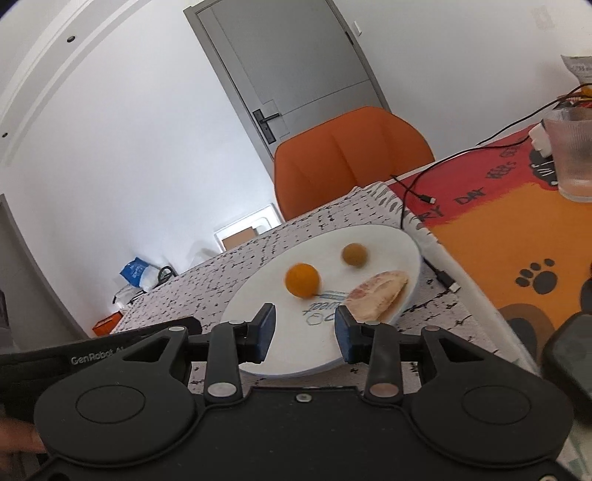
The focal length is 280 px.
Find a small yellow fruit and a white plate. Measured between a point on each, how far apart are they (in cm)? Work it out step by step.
Small yellow fruit: pixel (303, 279), depth ≈ 28.0 cm
White plate: pixel (303, 346), depth ≈ 23.5 cm
Offset across the image ≈ 5.5 cm
Depth offset = 28.0 − 23.5 = 4.5 cm
Total distance = √(offset across the image² + depth offset²) = √(5.5² + 4.5²) = 7.1 cm
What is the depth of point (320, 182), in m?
0.784
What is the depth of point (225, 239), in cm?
186.4
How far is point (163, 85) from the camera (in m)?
1.453
